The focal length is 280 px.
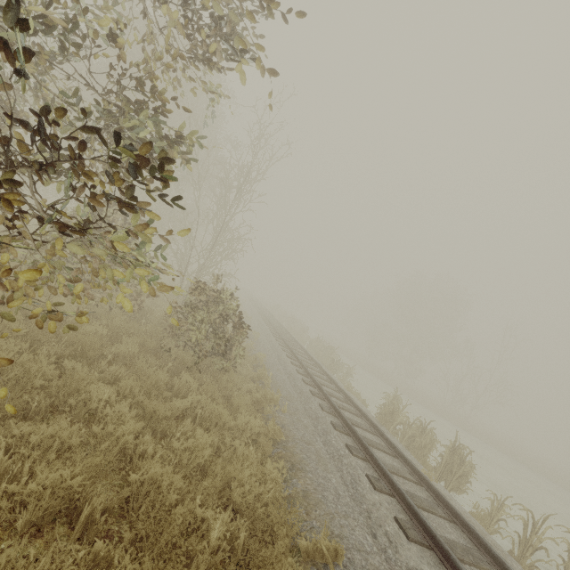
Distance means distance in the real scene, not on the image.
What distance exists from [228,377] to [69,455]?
4.29m

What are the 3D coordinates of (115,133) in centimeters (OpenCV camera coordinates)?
(-117, -105, 197)

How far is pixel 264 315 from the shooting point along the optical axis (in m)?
24.8

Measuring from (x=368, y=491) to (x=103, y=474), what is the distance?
4336 millimetres

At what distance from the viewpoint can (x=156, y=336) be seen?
7.46m

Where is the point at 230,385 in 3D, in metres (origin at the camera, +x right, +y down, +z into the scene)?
(-1.32, 2.41, 6.84)

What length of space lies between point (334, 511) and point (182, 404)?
306 centimetres

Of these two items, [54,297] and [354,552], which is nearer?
[354,552]

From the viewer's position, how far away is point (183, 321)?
7543 mm

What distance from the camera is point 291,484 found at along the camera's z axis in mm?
4684

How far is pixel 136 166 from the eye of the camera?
218 centimetres

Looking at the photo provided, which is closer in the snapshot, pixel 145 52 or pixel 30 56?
pixel 30 56

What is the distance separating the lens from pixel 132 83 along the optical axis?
15555 mm

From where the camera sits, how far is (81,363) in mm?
4742

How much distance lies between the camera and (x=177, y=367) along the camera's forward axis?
23.2 feet

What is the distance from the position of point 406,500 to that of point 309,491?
6.32 feet

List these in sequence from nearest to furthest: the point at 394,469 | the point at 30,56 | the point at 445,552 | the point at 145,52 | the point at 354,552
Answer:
the point at 30,56, the point at 145,52, the point at 354,552, the point at 445,552, the point at 394,469

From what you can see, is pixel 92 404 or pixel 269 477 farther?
pixel 269 477

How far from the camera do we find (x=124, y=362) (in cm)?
614

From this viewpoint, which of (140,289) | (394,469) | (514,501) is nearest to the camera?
(394,469)
